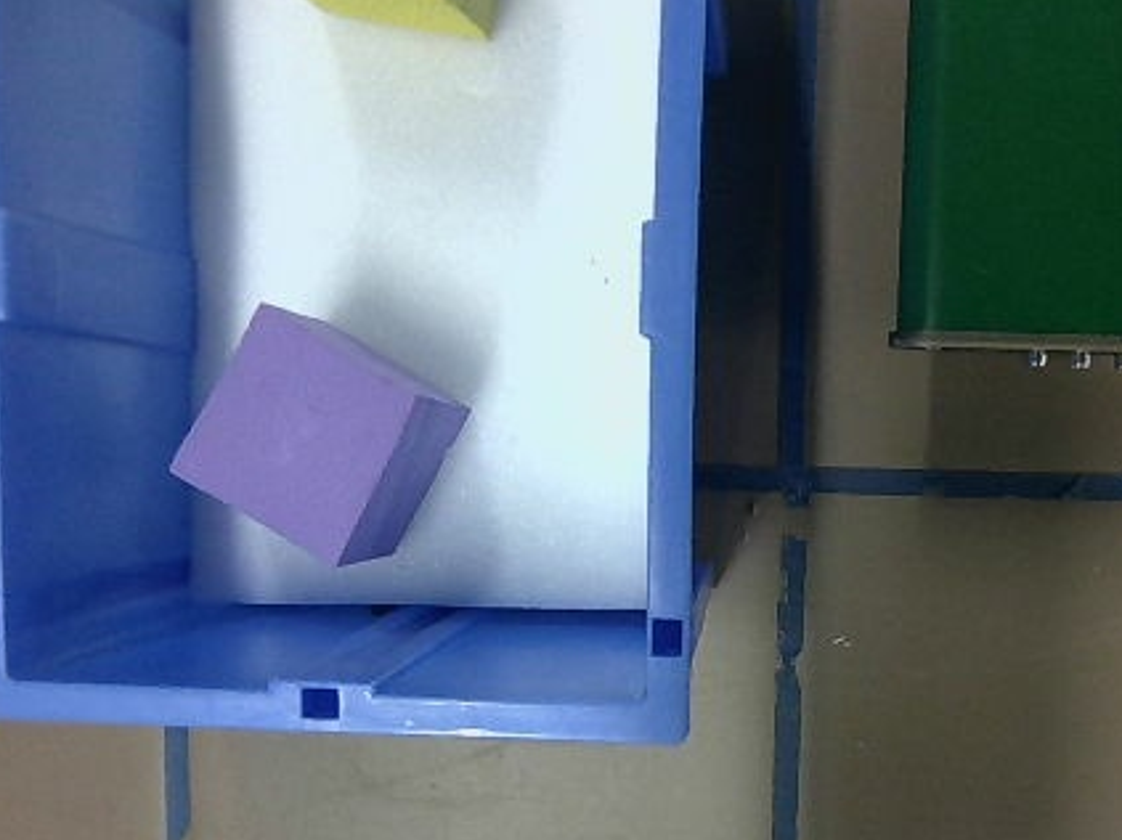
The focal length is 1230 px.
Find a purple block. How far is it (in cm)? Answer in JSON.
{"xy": [314, 433], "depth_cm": 37.2}
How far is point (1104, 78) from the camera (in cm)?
36.9
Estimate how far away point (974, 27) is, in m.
0.37
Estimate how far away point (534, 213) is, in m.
0.42
